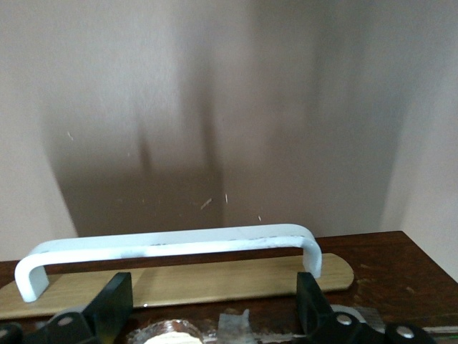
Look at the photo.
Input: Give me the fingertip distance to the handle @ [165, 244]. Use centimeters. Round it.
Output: About 4 cm.
